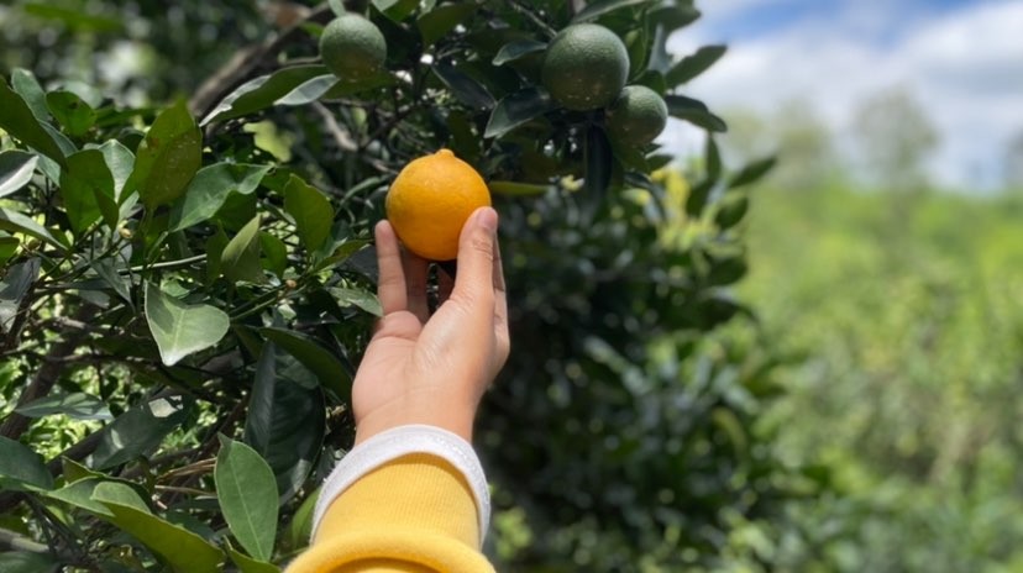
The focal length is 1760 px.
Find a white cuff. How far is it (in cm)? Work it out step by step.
Position in the image: (407, 447)
Opposite edges: (334, 468), (478, 463)
Span in pixels = √((478 − 334)² + (468 − 463)²) = 144 px
True span ≈ 8.4 cm
Distance = focal length × true span / span in pixels = 1760 × 8.4 / 144 = 102.7 cm
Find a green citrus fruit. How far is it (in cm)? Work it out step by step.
Position in the image: (585, 67)
Opposite edges: (555, 100), (614, 33)
Span in pixels = √((614 − 555)² + (100 − 33)²) = 89 px
True span ≈ 5.8 cm
Distance = focal length × true span / span in pixels = 1760 × 5.8 / 89 = 114.7 cm
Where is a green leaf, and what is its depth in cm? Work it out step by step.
Position in the image: (286, 418)
Opposite edges: (276, 345), (293, 494)
Span in pixels = √((293 − 276)² + (494 − 345)²) = 150 px
True span ≈ 9.4 cm
Distance = focal length × true span / span in pixels = 1760 × 9.4 / 150 = 110.3 cm
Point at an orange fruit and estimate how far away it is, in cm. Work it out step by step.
Position in the image: (435, 204)
Opposite edges: (413, 252), (456, 157)
Span in pixels = √((456 − 413)² + (252 − 157)²) = 104 px
True span ≈ 6.6 cm
Distance = focal length × true span / span in pixels = 1760 × 6.6 / 104 = 111.7 cm
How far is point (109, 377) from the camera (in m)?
1.244
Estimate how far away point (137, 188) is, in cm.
106.1
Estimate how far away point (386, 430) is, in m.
1.035
